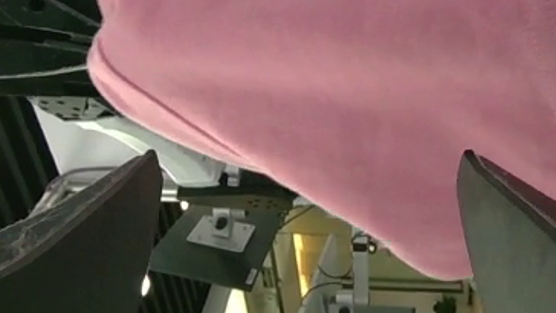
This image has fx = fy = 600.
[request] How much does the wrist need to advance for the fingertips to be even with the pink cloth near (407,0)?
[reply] 5.5 centimetres in the pointing direction.
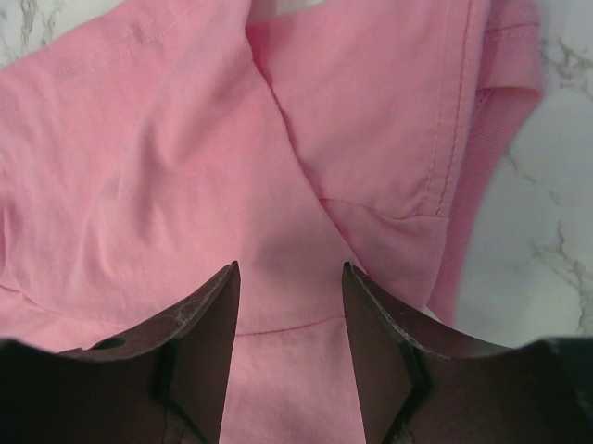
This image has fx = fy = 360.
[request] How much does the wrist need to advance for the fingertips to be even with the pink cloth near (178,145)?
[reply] 5.5 centimetres in the pointing direction.
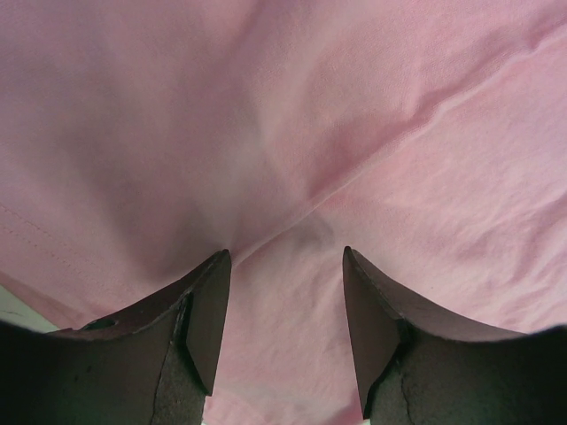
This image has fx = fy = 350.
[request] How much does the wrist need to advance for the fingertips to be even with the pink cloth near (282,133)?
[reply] 2.9 centimetres in the pointing direction.
